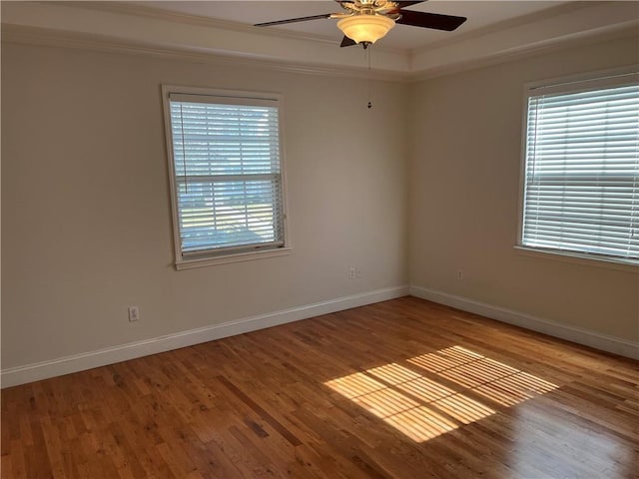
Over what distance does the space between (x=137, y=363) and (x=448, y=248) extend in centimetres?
325

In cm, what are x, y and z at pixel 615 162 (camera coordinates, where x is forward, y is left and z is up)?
(346, -226, 59)

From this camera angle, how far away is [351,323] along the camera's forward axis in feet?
14.6

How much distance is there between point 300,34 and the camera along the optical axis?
12.8 feet

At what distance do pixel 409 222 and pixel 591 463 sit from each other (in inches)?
131

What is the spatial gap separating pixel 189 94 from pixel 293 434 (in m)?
2.74

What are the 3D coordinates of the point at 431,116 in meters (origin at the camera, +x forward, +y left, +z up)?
(4.88, -1.21, 1.33)

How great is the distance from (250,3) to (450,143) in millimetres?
2501

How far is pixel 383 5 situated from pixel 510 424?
2.37m

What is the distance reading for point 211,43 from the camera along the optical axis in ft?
11.7

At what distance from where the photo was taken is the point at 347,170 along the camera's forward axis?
473 centimetres

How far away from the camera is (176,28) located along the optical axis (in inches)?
134

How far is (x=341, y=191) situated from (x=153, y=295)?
211 cm

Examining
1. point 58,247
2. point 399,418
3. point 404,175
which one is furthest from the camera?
point 404,175

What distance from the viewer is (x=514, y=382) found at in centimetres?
314

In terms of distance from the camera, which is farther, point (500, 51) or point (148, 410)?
point (500, 51)

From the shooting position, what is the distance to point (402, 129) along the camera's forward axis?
5113mm

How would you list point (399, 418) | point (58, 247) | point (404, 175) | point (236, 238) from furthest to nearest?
point (404, 175) > point (236, 238) > point (58, 247) > point (399, 418)

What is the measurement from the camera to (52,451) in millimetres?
2500

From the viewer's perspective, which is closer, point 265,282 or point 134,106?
point 134,106

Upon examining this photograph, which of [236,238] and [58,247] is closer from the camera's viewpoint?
[58,247]

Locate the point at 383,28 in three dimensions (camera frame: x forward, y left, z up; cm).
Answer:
(221, -31, 103)

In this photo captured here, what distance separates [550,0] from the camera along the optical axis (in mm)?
3211
